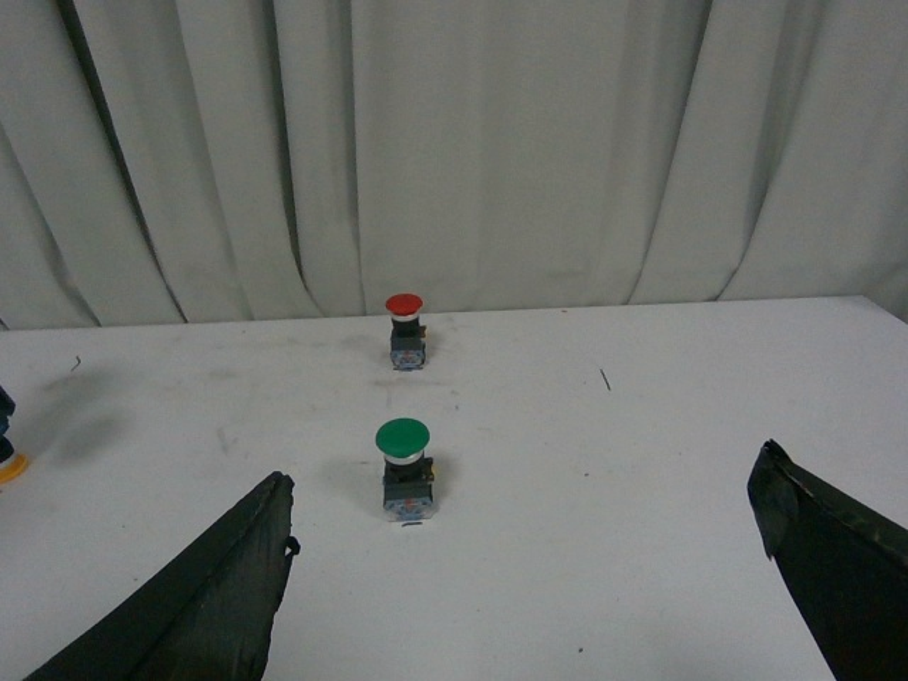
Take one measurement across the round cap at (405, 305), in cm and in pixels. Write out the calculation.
Actual size ~ 3.6 cm
Endpoints: (386, 305), (422, 305)
Size in pixels = 422 - 386 = 36 px
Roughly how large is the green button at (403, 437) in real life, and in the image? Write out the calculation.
Actual size ~ 3.7 cm
Endpoints: (378, 446), (428, 429)
Size in pixels = sqrt((428 - 378)**2 + (446 - 429)**2) = 53 px
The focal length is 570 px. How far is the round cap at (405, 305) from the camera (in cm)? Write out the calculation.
Distance from the camera = focal length * actual size / size in pixels = 570 * 3.6 / 36 = 57.0 cm
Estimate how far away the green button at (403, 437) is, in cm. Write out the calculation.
Distance from the camera = focal length * actual size / size in pixels = 570 * 3.7 / 53 = 39.8 cm
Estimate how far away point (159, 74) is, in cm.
53.8
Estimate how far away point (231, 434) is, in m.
0.526
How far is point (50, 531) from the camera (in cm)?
43.2
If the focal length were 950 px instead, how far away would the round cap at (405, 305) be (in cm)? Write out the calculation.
Distance from the camera = focal length * actual size / size in pixels = 950 * 3.6 / 36 = 95.0 cm
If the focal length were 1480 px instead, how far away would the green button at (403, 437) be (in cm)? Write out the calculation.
Distance from the camera = focal length * actual size / size in pixels = 1480 * 3.7 / 53 = 103.3 cm
